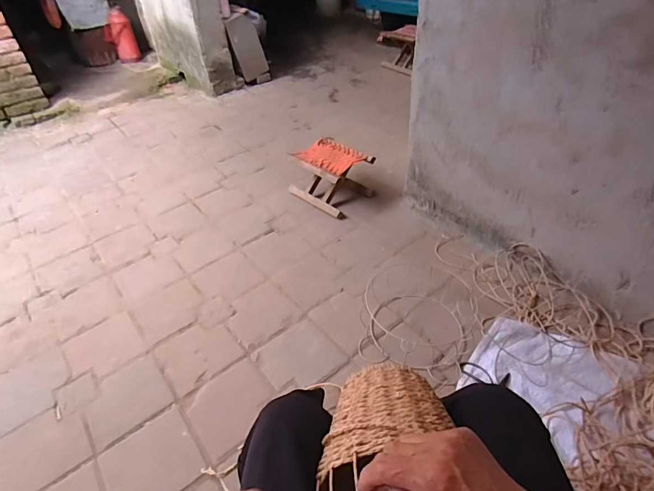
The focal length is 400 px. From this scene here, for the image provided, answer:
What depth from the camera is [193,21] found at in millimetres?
2316

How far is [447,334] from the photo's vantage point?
45.32 inches

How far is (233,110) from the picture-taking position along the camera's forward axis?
241.3 centimetres

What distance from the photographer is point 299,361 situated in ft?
3.48

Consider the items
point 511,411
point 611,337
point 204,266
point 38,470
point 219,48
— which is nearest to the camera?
point 511,411

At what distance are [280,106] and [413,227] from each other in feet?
4.41

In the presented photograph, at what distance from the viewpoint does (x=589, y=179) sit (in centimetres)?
101.6

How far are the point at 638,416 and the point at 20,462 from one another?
1428 millimetres

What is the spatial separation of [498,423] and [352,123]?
76.63 inches

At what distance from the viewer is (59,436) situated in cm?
96.3

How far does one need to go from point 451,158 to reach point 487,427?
40.19 inches

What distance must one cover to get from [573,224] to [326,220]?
81.6 centimetres

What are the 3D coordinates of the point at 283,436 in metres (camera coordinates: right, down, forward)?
(-0.048, 0.210, 0.439)

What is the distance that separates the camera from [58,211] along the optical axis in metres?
1.70

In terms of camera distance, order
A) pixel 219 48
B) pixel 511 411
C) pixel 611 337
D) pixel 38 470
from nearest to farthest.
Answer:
pixel 511 411
pixel 38 470
pixel 611 337
pixel 219 48

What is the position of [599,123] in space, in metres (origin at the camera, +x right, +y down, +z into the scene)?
(0.637, -0.286, 0.926)

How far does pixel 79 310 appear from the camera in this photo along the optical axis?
126.6cm

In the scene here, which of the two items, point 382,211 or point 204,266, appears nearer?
point 204,266

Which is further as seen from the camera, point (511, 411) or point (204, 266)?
point (204, 266)

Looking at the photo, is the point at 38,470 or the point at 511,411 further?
the point at 38,470

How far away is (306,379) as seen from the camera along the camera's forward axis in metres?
1.03

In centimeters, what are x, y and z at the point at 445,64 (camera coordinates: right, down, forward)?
(34.6, -52.9, 115.5)

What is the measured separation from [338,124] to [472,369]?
155.4 cm
